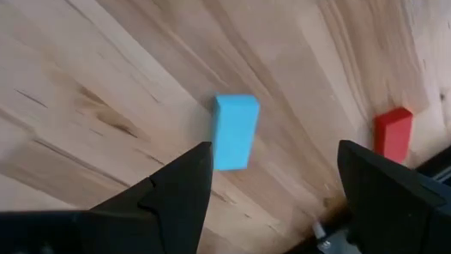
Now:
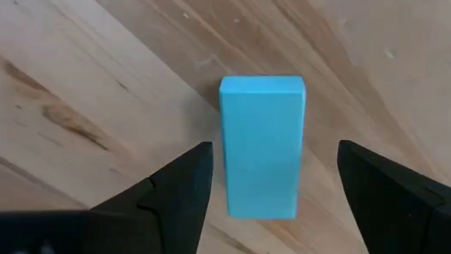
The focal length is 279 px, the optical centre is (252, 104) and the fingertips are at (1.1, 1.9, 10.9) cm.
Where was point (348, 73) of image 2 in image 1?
[277, 95]
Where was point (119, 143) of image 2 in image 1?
[145, 133]
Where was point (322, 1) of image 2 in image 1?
[268, 61]
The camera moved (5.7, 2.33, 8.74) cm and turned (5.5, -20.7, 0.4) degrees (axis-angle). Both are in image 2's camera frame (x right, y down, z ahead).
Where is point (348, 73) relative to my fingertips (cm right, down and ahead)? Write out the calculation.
In image 1: (277, 95)
Lens distortion: small
With the camera's turn undone = (277, 95) rotated by (-5.5, 20.7, -0.4) degrees = (387, 122)
Parallax in y = 122 − 73 = 49 px
Pixels from centre = 122 − 104 = 18 px
Depth = (focal length × move down − pixels from centre × move ahead) ÷ parallax = (279 × 2.33 − 18 × 8.74) ÷ 49 = (650.07 − 157.32) ÷ 49 = 492.75 ÷ 49 = 10.1 cm
Right of the camera = (x − centre x) × depth ÷ focal length = (348 − 252) × 10.1 ÷ 279 = 3.5 cm
Down from the camera = (y − centre y) × depth ÷ focal length = (73 − 104) × 10.1 ÷ 279 = -1.1 cm
From the fingertips = (right, down, depth) − fingertips = (3.5, -1.1, 10.1) − (1.1, 1.9, 10.9) = (2.4, -3.0, -0.8) cm
If I closed now, would that point be between the fingertips? no
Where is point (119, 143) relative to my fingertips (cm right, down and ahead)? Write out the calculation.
In image 1: (145, 133)
Lens distortion: small
With the camera's turn undone = (145, 133) rotated by (-5.5, 20.7, -0.4) degrees = (250, 158)
Parallax in x = 250 − 119 = 131 px
Pixels from centre = 250 − 252 = -2 px
Depth = (focal length × move right − pixels from centre × move ahead) ÷ parallax = (279 × 5.7 − (-2) × 8.74) ÷ 131 = (1590.3 − (-17.48)) ÷ 131 = 1607.78 ÷ 131 = 12.3 cm
Right of the camera = (x − centre x) × depth ÷ focal length = (119 − 252) × 12.3 ÷ 279 = -5.9 cm
Down from the camera = (y − centre y) × depth ÷ focal length = (143 − 104) × 12.3 ÷ 279 = 1.7 cm
From the fingertips = (right, down, depth) − fingertips = (-5.9, 1.7, 12.3) − (1.1, 1.9, 10.9) = (-7.0, -0.2, 1.4) cm
If I closed now, would that point be between the fingertips? no
